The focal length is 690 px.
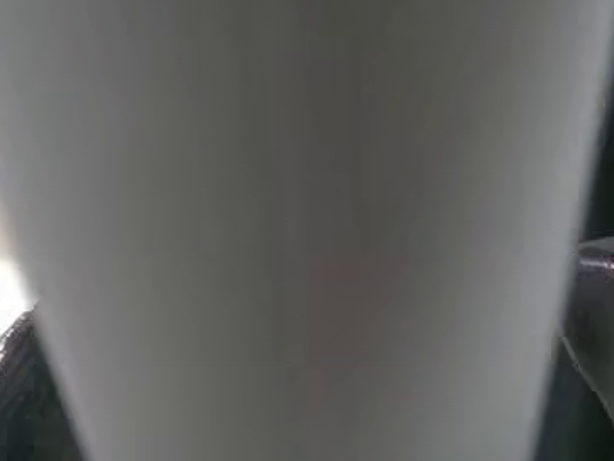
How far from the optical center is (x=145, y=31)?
5.1cm

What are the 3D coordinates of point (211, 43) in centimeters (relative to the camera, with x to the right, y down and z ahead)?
(-0.7, -1.3, 4.9)

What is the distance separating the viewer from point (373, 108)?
5.0 centimetres

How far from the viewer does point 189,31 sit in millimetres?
49

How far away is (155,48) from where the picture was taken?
2.00 inches

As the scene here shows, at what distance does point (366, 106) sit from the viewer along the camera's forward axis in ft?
0.165

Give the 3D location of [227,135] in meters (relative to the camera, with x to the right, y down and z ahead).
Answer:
(-0.006, -0.007, 0.051)

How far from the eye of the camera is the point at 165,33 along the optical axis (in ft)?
0.164

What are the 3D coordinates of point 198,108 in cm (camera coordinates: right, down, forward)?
(-0.8, -0.9, 5.1)

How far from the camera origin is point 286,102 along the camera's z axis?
0.162 feet

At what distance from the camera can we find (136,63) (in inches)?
2.06

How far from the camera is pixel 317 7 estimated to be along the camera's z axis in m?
0.047
